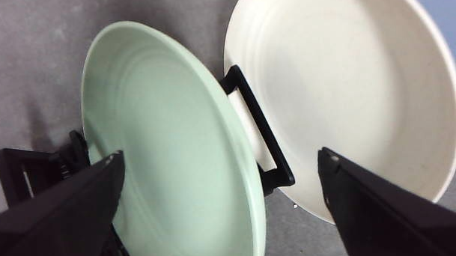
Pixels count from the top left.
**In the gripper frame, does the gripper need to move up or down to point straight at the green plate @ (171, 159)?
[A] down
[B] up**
A

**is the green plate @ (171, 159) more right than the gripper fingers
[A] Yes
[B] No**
B

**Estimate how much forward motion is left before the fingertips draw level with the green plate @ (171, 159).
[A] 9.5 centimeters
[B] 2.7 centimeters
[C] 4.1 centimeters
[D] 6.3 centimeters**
A

